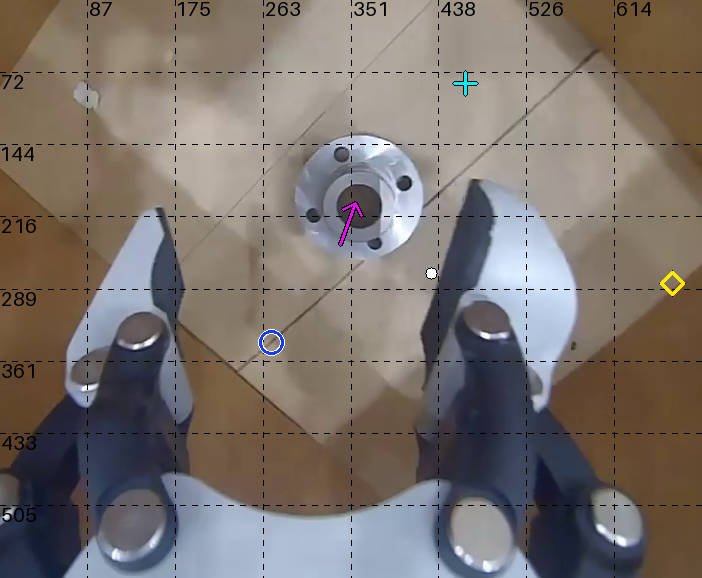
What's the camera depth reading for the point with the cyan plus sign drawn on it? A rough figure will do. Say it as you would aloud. Eighteen centimetres.
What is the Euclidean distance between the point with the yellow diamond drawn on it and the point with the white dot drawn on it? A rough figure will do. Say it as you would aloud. Eleven centimetres.
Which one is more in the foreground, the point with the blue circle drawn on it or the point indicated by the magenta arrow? The point indicated by the magenta arrow.
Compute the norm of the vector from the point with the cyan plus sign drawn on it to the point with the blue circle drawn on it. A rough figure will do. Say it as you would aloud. Fifteen centimetres.
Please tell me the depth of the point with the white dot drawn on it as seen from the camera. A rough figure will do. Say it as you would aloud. Twenty-two centimetres.
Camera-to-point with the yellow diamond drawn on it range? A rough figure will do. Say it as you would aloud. Twenty-two centimetres.
